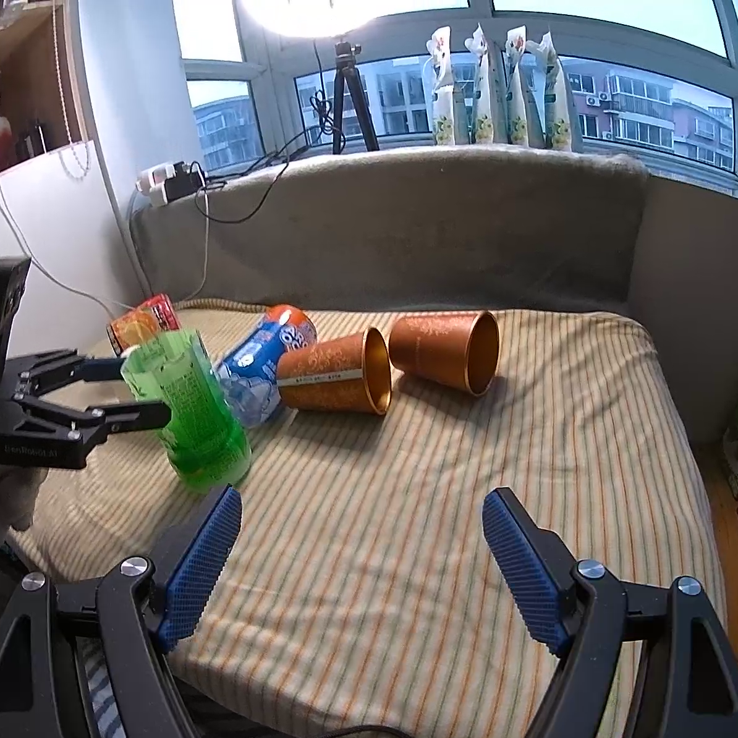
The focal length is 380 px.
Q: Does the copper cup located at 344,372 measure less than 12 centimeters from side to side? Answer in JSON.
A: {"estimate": true}
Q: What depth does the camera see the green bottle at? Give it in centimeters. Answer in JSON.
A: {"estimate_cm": 25.6}
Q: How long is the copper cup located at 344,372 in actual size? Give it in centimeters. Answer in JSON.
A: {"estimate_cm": 10.1}
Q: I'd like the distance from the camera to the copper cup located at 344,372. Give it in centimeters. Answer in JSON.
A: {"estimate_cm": 29.4}
